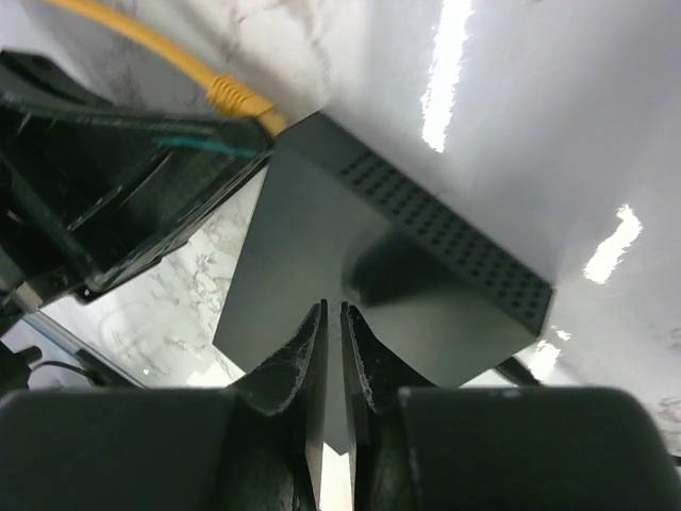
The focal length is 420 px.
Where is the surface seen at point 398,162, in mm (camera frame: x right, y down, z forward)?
(20, -32, 141)

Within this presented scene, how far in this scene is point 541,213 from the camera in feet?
0.41

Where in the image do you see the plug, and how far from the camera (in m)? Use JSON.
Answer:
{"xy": [238, 99], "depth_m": 0.146}

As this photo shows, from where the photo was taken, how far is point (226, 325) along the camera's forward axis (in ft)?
0.73

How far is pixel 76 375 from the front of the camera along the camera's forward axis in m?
0.64

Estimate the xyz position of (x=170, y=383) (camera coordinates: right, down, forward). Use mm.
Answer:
(-173, 131, 426)

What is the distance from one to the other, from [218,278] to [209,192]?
11.0 centimetres

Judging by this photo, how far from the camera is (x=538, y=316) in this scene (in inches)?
4.82

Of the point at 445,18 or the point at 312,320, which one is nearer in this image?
the point at 445,18

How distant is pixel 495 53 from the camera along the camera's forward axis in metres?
0.11

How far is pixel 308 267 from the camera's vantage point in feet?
0.52

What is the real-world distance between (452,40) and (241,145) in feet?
0.24

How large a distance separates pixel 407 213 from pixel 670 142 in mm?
67

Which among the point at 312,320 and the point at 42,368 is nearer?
the point at 312,320

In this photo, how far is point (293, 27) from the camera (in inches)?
5.26

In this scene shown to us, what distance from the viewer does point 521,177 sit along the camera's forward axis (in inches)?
4.80

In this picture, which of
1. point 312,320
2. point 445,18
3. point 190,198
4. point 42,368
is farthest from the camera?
point 42,368

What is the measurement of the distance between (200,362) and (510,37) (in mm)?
321
